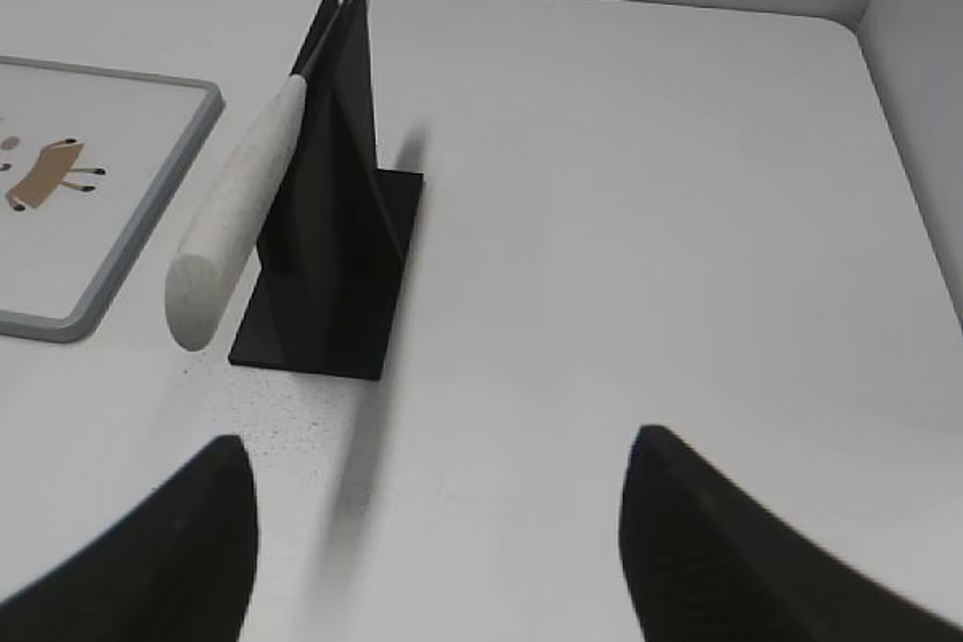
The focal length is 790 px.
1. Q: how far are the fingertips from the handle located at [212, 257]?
~155 millimeters
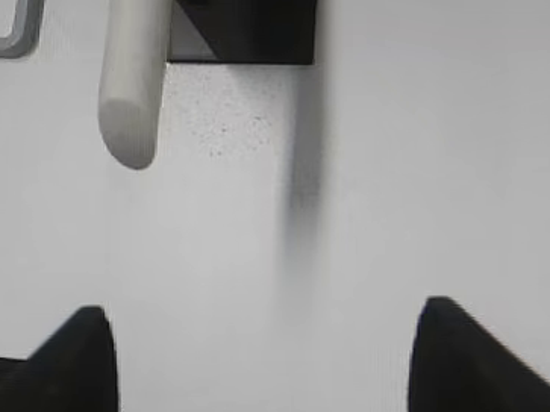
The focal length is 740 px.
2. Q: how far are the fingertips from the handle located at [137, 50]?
~146 millimeters
